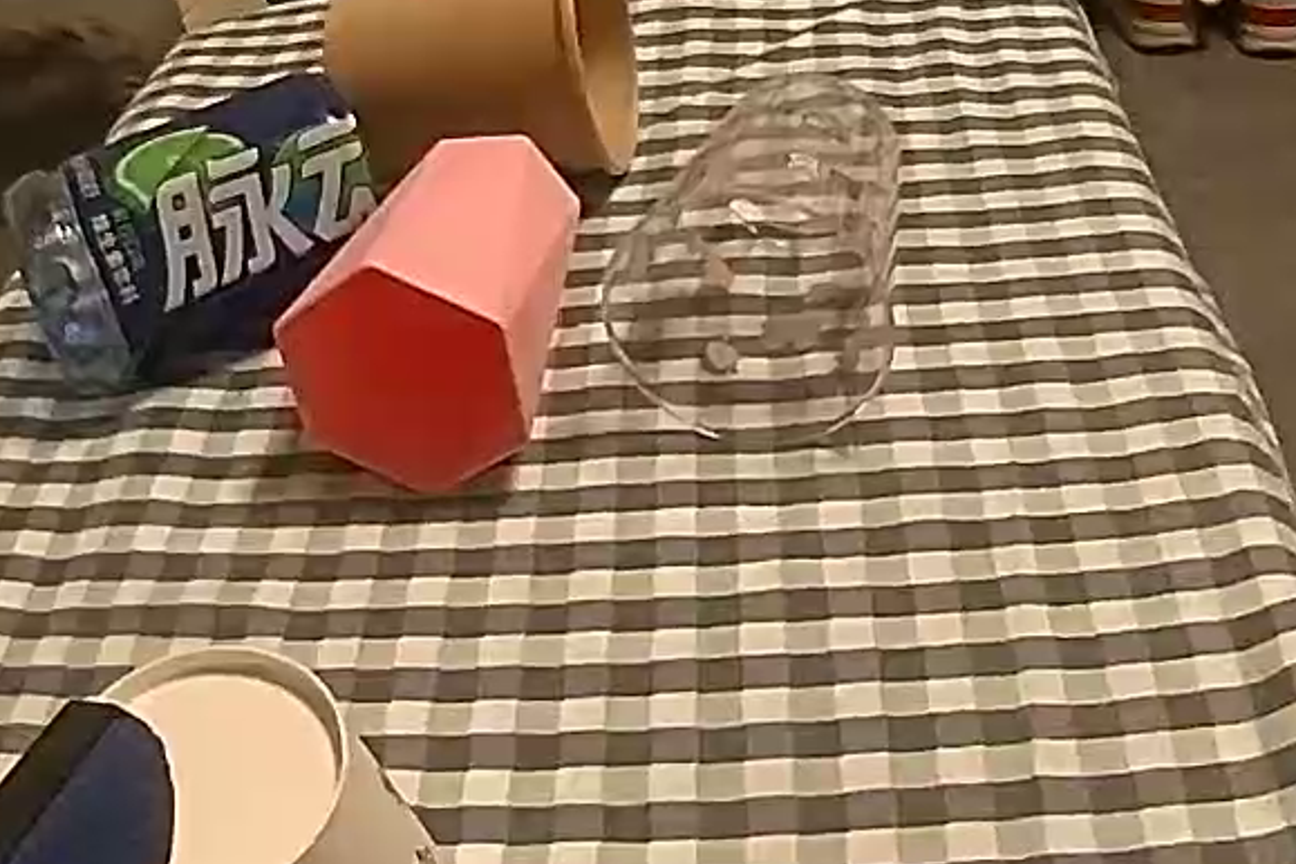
### If the image were flipped so that up becomes down, which side of the red-and-pink faceted cup at [424, 312] would the blue bottle at [189, 233] be on, left or right?
left

### If the photo is cropped starting at the upper edge, would the red-and-pink faceted cup at [424, 312] be removed before the brown paper cup at [491, 43]?
no

### If you traced a finger across the picture starting from its right side, would it hit the blue bottle at [189, 233] after the red-and-pink faceted cup at [424, 312]?
yes

